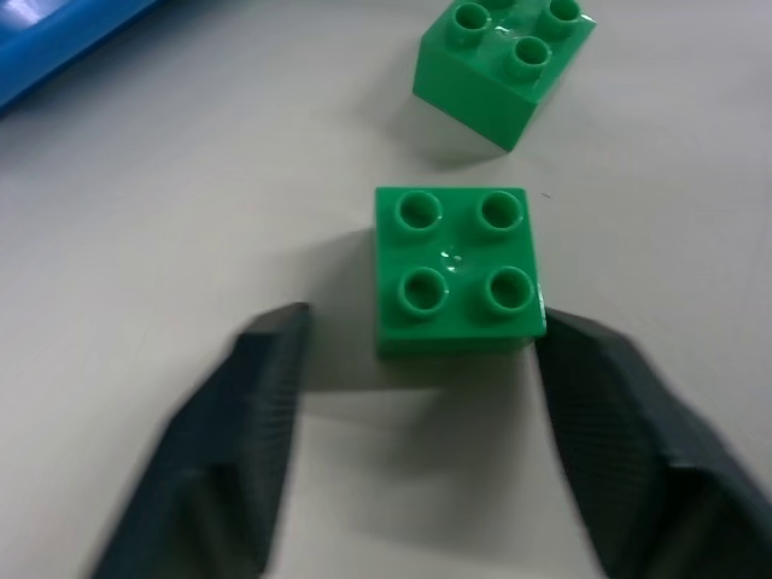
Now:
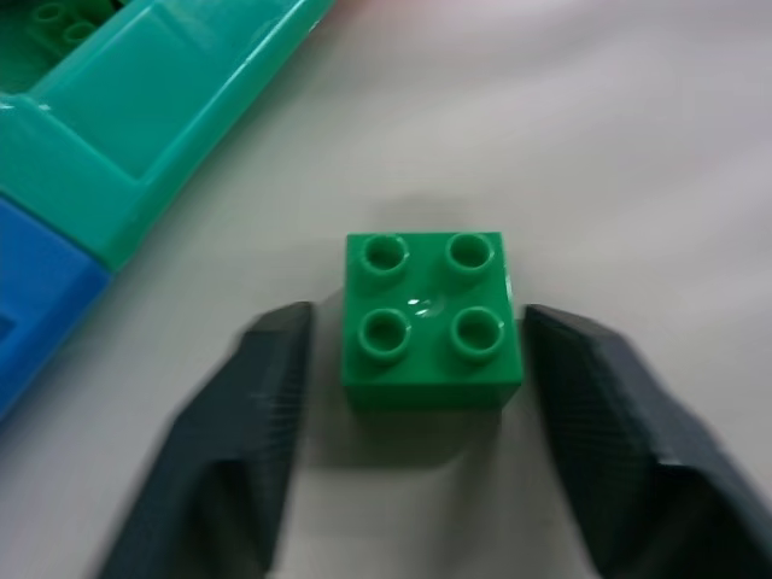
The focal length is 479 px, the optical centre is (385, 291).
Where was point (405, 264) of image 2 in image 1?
moved
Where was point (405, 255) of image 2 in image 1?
moved
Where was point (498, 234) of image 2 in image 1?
moved
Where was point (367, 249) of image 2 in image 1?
moved
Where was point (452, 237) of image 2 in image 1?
moved
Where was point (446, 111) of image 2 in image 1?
out of view
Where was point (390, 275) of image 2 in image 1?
moved
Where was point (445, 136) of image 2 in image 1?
out of view
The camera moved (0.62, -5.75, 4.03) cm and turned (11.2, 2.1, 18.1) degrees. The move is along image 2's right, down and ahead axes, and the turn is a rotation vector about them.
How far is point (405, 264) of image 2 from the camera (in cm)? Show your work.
Same point in image 1: it moved, so can't triangulate
Depth by eye ~ 9.1 cm
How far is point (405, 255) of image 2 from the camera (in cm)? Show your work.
Same point in image 1: it moved, so can't triangulate
Depth by eye ~ 9.2 cm
